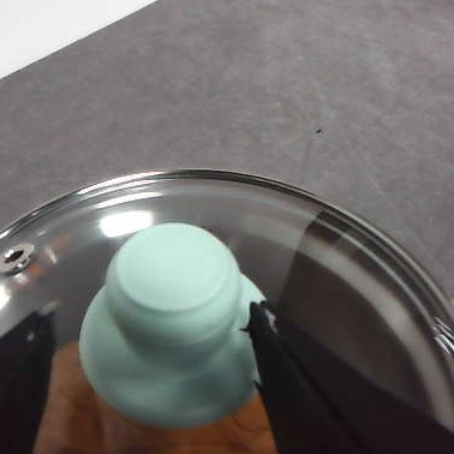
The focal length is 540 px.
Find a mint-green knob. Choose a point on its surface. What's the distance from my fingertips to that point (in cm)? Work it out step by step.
Where the fingertips would meet: at (158, 321), depth ~ 12.3 cm
Mint-green knob: at (169, 311), depth ~ 11.5 cm
Ahead = object depth - fingertip depth = 11.5 - 12.3 = -0.8 cm
Right of the fingertips ~ 0.2 cm
Down from the fingertips ~ -0.4 cm
Total distance = sqrt(ahead**2 + right**2 + down**2) = sqrt((-0.8)**2 + 0.2**2 + (-0.4)**2) = 0.9 cm
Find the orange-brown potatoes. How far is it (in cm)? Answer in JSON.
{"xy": [67, 407], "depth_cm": 15.3}
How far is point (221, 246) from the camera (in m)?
0.128
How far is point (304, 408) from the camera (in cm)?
8.9
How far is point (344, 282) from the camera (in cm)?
18.4
